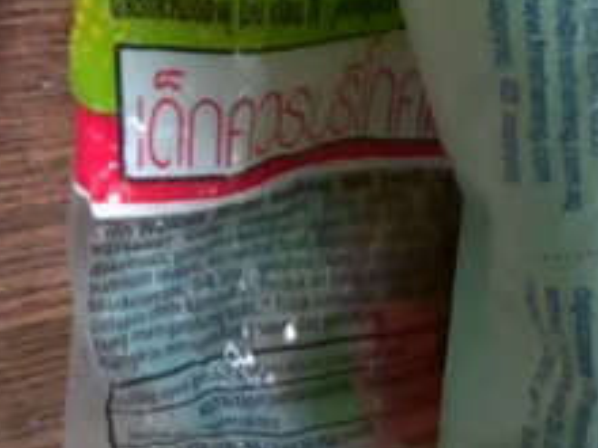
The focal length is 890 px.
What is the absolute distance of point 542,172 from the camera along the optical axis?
0.228ft

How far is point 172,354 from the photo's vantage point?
9.5cm

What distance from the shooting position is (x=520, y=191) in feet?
0.233

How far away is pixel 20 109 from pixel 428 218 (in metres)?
0.044

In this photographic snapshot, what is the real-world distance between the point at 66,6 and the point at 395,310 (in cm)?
4.7

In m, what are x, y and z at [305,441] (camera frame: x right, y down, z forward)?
(0.001, 0.025, 0.102)

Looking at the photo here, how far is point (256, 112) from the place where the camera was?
85 millimetres

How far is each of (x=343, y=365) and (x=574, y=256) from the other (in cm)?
3.5

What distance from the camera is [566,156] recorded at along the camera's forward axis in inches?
2.71

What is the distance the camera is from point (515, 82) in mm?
67

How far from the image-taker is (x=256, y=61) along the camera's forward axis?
83 mm

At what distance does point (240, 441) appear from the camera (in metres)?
0.100

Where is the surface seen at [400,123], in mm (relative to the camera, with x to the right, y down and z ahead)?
(11, -10, 91)

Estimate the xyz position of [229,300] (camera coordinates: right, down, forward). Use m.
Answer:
(-0.007, 0.008, 0.093)

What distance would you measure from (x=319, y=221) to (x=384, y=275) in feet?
0.035

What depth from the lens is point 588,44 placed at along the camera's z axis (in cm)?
6.5

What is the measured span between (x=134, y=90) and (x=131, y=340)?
0.088 feet
